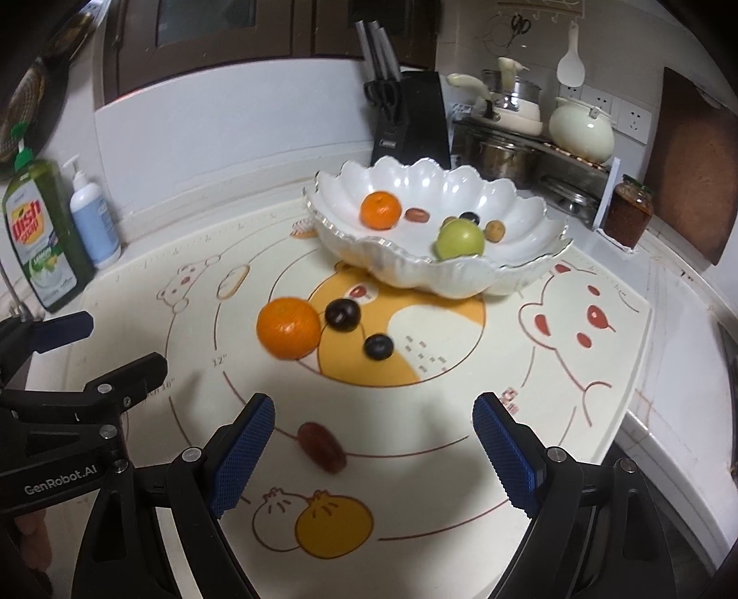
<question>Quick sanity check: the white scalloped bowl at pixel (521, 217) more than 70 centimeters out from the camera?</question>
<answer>no</answer>
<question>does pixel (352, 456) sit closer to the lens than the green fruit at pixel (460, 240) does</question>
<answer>yes</answer>
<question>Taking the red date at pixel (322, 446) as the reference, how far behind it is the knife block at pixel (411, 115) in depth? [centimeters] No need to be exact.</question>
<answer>approximately 27 centimeters</answer>
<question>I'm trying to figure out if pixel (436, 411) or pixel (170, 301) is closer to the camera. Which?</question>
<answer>pixel (436, 411)</answer>
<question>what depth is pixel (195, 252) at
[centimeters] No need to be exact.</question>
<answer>approximately 30 centimeters</answer>
